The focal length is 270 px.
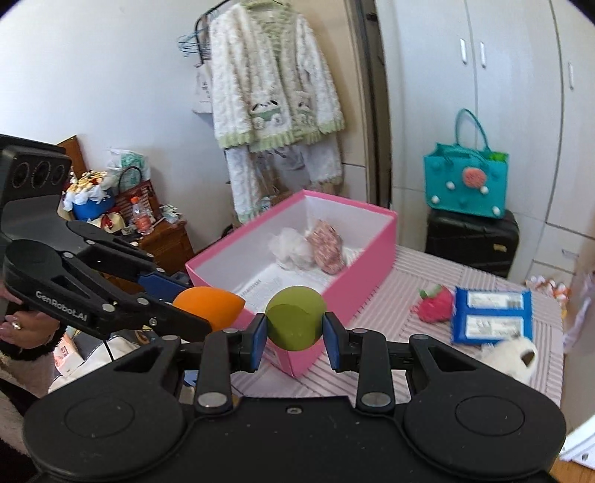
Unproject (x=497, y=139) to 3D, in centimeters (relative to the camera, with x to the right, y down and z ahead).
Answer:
(73.5, -43.3, 73.4)

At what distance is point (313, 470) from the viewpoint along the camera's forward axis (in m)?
0.036

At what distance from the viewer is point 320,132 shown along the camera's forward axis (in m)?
1.131

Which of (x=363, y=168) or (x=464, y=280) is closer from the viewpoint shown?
(x=464, y=280)

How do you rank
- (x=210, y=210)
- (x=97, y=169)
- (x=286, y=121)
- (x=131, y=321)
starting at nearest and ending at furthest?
(x=131, y=321) < (x=286, y=121) < (x=97, y=169) < (x=210, y=210)

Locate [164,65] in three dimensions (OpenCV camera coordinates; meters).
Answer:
(-0.680, -1.019, 1.078)

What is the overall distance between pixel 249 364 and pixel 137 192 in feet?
4.285

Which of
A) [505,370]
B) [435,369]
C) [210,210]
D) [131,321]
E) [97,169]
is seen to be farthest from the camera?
[210,210]

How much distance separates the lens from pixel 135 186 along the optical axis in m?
1.151

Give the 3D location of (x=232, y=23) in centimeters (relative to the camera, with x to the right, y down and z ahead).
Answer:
(-21.9, -84.6, 71.1)

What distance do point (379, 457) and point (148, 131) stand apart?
5.107 ft

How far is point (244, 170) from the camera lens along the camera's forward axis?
1.044 m

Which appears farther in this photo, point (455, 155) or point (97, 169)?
point (97, 169)

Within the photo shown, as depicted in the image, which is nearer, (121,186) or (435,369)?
(435,369)

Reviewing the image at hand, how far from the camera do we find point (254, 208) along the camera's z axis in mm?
1137

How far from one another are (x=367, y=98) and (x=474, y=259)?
2.759ft

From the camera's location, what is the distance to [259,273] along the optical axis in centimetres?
51.4

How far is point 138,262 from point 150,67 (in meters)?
1.440

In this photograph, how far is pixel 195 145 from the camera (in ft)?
4.679

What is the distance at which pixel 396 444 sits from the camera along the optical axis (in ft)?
0.132

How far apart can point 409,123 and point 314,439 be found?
44.51 inches

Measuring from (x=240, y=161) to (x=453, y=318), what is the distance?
93.2 cm

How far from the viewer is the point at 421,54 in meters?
0.720
